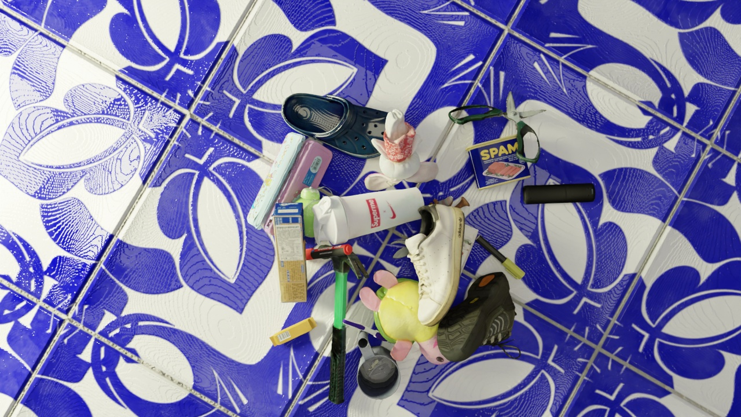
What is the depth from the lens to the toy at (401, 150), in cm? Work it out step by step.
Edges: (394, 109), (394, 185)
Actual span parallel to the image plane: about 15.1 cm
Span in pixels = 185 - 109 = 76 px
Focal length: about 530 px
Depth = focal length * actual span / span in pixels = 530 * 15.1 / 76 = 105.3 cm
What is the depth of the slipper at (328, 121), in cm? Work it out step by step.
Edges: (281, 106), (382, 138)
Actual span parallel to the image plane: about 21.7 cm
Span in pixels = sqrt((382 - 281)^2 + (138 - 106)^2) = 106 px
Depth = focal length * actual span / span in pixels = 530 * 21.7 / 106 = 108.5 cm
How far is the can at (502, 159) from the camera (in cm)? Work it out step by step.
Edges: (475, 176), (527, 163)
Actual span parallel to the image plane: about 11.3 cm
Span in pixels = sqrt((527 - 475)^2 + (176 - 163)^2) = 54 px
Depth = focal length * actual span / span in pixels = 530 * 11.3 / 54 = 110.9 cm
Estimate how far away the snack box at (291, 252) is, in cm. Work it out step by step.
Edges: (286, 203), (293, 302)
Actual span parallel to the image plane: about 19.7 cm
Span in pixels = sqrt((293 - 286)^2 + (302 - 203)^2) = 99 px
Depth = focal length * actual span / span in pixels = 530 * 19.7 / 99 = 105.5 cm
